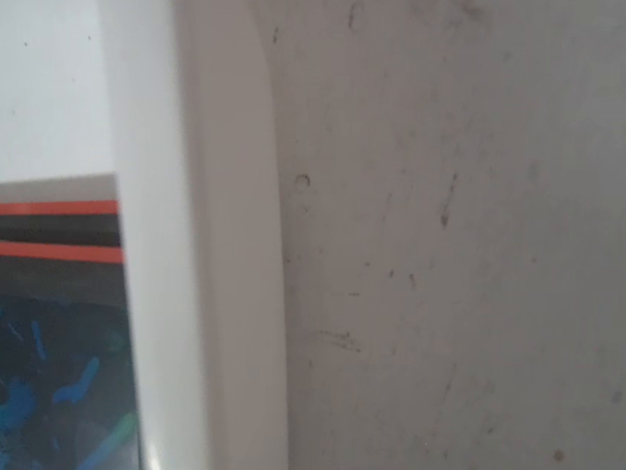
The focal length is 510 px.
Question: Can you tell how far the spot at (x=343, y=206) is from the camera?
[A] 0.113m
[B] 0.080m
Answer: [A] 0.113m

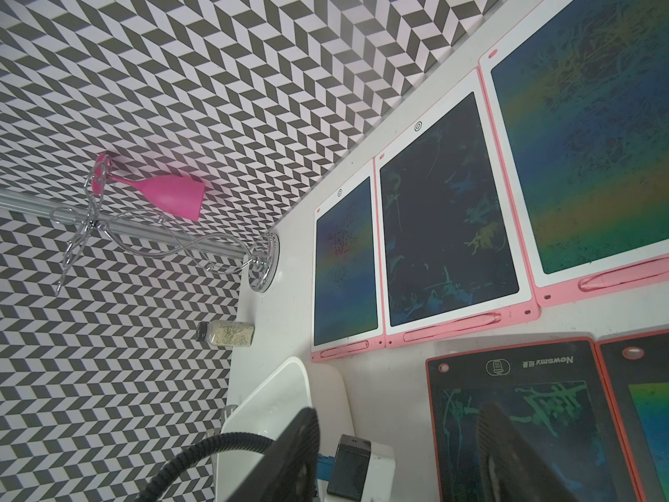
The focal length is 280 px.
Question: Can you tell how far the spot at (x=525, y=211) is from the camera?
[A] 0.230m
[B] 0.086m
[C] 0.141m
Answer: [A] 0.230m

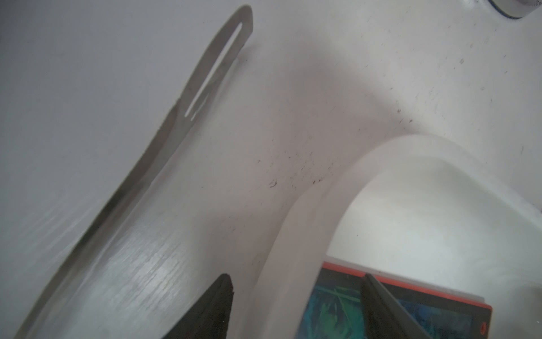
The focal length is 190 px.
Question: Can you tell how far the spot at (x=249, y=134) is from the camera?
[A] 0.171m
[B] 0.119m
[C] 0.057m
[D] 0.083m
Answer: [B] 0.119m

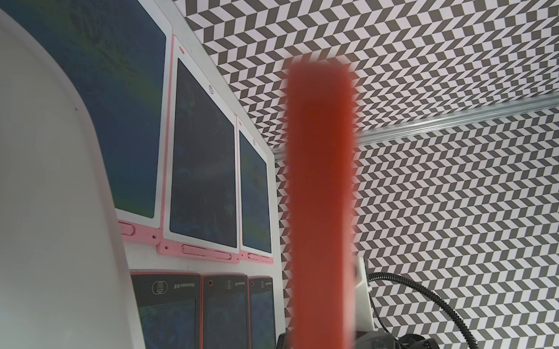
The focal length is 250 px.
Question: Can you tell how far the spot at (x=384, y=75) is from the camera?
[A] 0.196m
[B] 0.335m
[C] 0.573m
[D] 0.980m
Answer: [C] 0.573m

